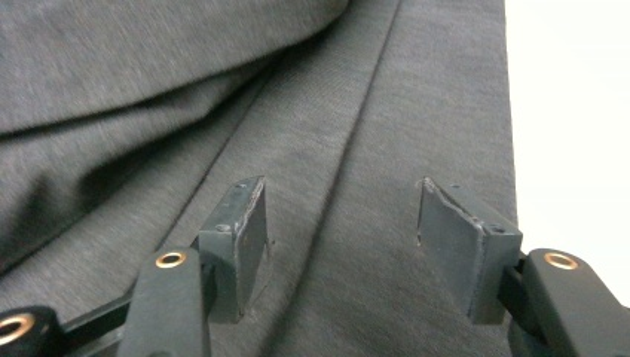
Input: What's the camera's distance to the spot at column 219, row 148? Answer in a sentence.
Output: From where the picture was taken, the spot at column 219, row 148 is about 15.3 centimetres away.
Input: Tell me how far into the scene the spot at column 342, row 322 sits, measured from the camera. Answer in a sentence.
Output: Seen from the camera, the spot at column 342, row 322 lies at a depth of 11.3 centimetres.
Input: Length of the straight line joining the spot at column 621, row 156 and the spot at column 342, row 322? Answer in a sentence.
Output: The estimated distance from the spot at column 342, row 322 to the spot at column 621, row 156 is 13.2 centimetres.
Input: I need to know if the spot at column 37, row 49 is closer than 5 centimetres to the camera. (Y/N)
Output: N.
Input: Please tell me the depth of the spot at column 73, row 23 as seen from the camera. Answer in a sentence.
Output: Relative to the camera, the spot at column 73, row 23 sits at a depth of 12.2 centimetres.
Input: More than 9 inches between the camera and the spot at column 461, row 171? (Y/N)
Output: N.
